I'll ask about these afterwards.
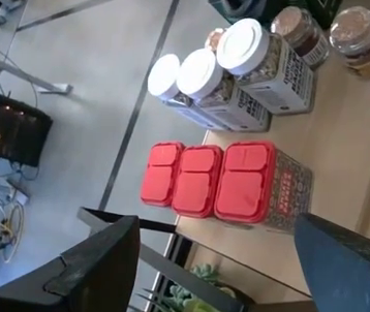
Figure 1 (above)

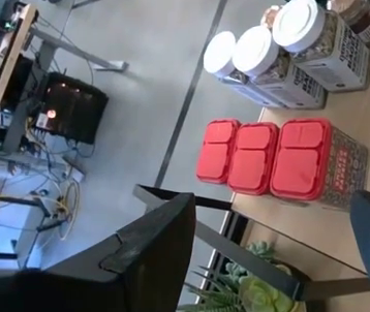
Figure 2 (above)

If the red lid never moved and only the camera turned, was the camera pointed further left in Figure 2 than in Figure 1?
yes
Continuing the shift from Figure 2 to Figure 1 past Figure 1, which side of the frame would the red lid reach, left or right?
left
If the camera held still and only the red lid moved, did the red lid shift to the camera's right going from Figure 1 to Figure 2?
yes
